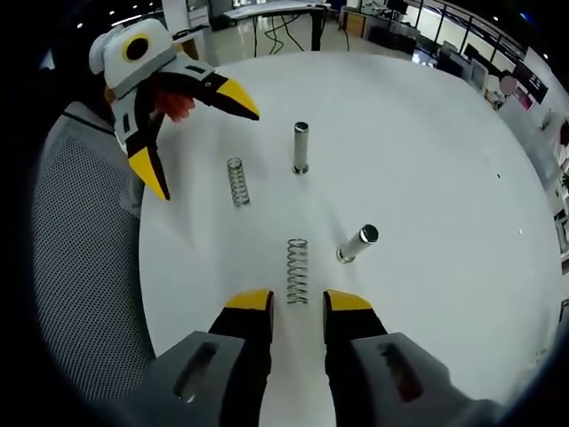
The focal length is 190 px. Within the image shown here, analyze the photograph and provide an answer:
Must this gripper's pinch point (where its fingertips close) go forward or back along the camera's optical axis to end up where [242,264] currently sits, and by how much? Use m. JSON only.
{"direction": "forward", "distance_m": 0.026}

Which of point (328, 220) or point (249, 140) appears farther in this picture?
point (249, 140)

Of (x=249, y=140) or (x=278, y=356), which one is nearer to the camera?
(x=278, y=356)

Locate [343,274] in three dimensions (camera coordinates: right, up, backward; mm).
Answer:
(43, -53, -146)

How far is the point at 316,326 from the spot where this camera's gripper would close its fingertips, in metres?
0.033

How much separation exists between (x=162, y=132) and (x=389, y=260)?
362mm

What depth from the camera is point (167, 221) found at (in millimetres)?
170

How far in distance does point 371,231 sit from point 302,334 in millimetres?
96

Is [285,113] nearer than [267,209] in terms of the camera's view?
No

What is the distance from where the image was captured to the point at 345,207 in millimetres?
173

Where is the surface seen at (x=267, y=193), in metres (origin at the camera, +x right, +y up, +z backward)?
(-0.024, 0.016, -0.182)

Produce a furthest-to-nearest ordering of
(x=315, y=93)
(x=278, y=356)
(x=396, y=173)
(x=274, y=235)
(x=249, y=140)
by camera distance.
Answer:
(x=315, y=93) → (x=249, y=140) → (x=396, y=173) → (x=274, y=235) → (x=278, y=356)

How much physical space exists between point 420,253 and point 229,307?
17.0 centimetres

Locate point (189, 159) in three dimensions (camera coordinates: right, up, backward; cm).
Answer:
(-12.9, 6.4, -20.7)

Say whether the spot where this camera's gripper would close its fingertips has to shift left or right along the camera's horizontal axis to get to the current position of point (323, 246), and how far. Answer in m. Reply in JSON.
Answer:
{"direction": "right", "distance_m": 0.023}

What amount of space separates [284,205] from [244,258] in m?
0.060

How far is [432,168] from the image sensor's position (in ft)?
0.643

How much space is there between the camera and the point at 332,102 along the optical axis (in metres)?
0.253

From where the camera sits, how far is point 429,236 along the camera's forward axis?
0.514ft

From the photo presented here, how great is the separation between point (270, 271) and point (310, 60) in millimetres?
461

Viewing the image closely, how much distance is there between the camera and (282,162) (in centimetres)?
19.9

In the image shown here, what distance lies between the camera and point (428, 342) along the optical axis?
10.9 centimetres

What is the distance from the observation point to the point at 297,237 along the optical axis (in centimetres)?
16.2

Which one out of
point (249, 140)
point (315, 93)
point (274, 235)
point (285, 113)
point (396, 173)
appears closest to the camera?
point (274, 235)

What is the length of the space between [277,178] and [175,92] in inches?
5.96

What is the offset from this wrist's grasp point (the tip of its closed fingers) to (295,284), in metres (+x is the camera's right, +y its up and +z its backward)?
(-0.001, 0.002, -0.018)

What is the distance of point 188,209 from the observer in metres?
0.176
